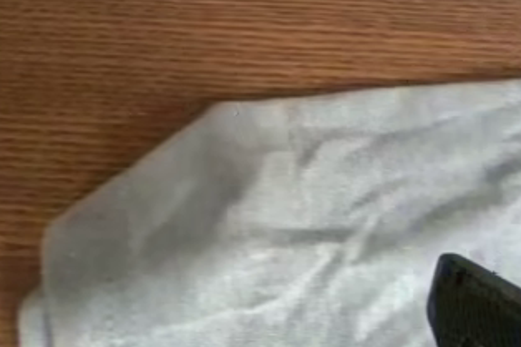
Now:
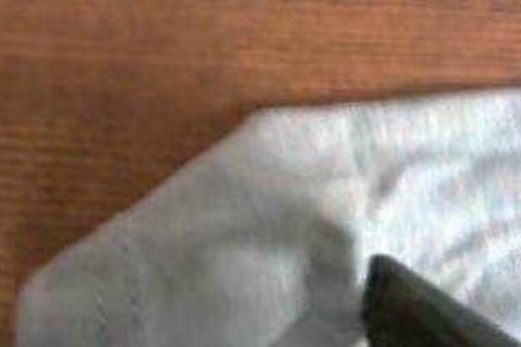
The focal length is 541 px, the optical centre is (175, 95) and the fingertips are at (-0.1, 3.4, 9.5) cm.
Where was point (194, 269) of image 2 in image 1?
[171, 215]
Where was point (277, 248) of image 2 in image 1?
[230, 202]
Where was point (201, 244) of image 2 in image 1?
[174, 198]
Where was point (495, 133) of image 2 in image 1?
[388, 118]
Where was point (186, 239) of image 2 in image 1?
[163, 195]
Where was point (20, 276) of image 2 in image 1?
[42, 224]
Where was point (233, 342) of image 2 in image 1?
[198, 268]
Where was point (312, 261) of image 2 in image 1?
[256, 212]
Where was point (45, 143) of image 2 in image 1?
[57, 127]
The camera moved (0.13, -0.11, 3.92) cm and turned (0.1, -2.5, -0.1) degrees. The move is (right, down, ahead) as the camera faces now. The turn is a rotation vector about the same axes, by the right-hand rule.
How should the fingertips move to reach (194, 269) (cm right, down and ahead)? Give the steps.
Match in image 1: (171, 215)
Lens distortion: small
With the camera's turn undone = (171, 215) rotated by (-0.1, 2.5, 0.1) degrees = (194, 216)
Disparity in y = 216 − 269 = -53 px
Pixels from centre = 216 − 95 = 121 px
Depth = (focal length × move down − pixels from centre × move ahead) / disparity = (541 × (-0.11) − 121 × 3.92) / (-53) = (-59.51 − 474.32) / (-53) = -533.83 / (-53) = 10.1 cm
Right of the camera = (x − centre x) × depth / focal length = (194 − 175) × 10.1 / 541 = 0.4 cm
Down from the camera = (y − centre y) × depth / focal length = (269 − 95) × 10.1 / 541 = 3.2 cm
Offset = (right, down, depth) − fingertips = (0.4, 3.2, 10.1) − (-0.1, 3.4, 9.5) = (0.5, -0.2, 0.6) cm
If I closed now, would that point be between the fingertips? maybe
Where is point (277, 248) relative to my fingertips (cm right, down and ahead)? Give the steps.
Match in image 1: (230, 202)
Lens distortion: small
With the camera's turn undone = (230, 202) rotated by (-0.1, 2.5, 0.1) degrees = (254, 204)
Disparity in y = 204 − 248 = -44 px
Pixels from centre = 204 − 95 = 109 px
Depth = (focal length × move down − pixels from centre × move ahead) / disparity = (541 × (-0.11) − 109 × 3.92) / (-44) = (-59.51 − 427.28) / (-44) = -486.79 / (-44) = 11.1 cm
Right of the camera = (x − centre x) × depth / focal length = (277 − 175) × 11.1 / 541 = 2.1 cm
Down from the camera = (y − centre y) × depth / focal length = (248 − 95) × 11.1 / 541 = 3.1 cm
Offset = (right, down, depth) − fingertips = (2.1, 3.1, 11.1) − (-0.1, 3.4, 9.5) = (2.2, -0.3, 1.6) cm
If I closed now, would that point be between the fingertips? maybe
